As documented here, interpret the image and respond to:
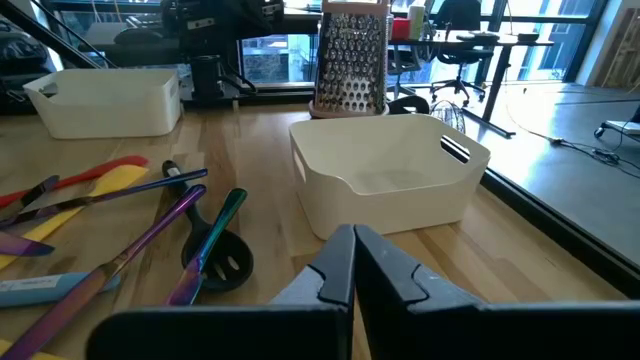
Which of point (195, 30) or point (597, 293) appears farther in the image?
point (195, 30)

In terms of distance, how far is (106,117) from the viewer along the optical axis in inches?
19.75

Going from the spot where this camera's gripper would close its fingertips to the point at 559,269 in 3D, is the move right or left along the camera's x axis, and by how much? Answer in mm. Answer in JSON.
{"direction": "right", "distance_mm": 206}

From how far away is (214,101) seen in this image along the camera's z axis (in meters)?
0.660

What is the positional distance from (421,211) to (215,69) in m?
0.519

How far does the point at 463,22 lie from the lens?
3555mm

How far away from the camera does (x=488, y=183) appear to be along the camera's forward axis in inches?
16.46

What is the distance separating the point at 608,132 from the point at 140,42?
12.887 ft

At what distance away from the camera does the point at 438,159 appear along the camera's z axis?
40.5 cm

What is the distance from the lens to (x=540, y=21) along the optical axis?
4.464 metres

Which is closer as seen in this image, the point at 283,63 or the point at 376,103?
the point at 376,103

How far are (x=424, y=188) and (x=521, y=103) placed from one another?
4.289 m

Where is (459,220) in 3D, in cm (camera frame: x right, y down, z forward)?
(14.8, 4.5, 35.6)

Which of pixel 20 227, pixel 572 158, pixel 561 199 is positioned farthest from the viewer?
pixel 572 158

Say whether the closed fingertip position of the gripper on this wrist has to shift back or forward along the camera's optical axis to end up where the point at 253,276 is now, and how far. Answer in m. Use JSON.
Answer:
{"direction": "forward", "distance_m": 0.172}

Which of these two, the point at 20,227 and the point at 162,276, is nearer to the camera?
the point at 162,276

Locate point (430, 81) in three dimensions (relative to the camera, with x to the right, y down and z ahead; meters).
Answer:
(1.238, -1.165, 3.813)

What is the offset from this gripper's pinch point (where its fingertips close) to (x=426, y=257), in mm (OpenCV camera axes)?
(85, 55, 197)

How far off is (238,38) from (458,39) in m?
2.368

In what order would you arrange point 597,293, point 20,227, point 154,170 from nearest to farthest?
point 597,293, point 20,227, point 154,170

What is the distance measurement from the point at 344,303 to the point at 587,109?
15.802 feet

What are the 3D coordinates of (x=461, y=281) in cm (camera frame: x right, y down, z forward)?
(11.8, 8.9, 28.0)

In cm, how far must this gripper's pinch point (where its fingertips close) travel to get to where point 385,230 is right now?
22.5

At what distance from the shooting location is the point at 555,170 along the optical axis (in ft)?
7.889

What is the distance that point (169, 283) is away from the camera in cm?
26.9

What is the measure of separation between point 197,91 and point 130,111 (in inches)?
6.83

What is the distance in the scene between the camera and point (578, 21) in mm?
4563
